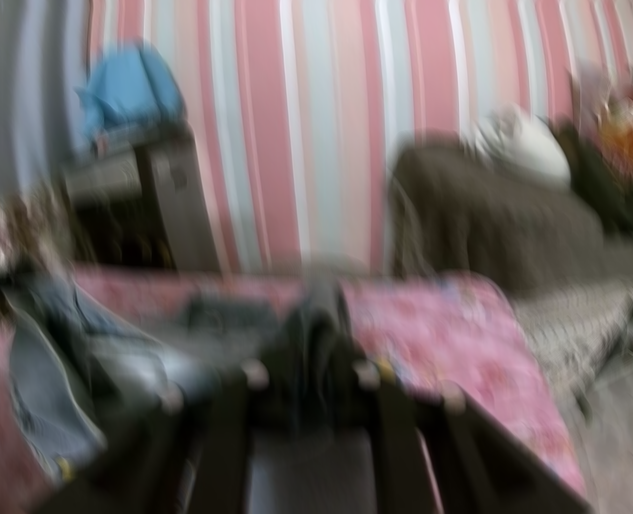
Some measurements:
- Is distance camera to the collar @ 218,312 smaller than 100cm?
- yes
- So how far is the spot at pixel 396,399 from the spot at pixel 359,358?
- Close to 2.4cm.
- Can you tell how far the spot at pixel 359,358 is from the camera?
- 9.0cm, roughly.
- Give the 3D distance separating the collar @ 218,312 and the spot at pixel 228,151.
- Around 63.7cm.
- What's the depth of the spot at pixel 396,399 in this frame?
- I'd say 6.7cm.
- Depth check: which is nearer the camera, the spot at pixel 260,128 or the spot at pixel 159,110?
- The spot at pixel 159,110, it seems.
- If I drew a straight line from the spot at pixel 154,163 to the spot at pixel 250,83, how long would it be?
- Around 38.3cm, point to point.
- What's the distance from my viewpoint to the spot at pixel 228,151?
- Around 83.6cm.
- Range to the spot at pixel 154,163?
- Maybe 61.9cm.
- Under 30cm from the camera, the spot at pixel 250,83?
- no
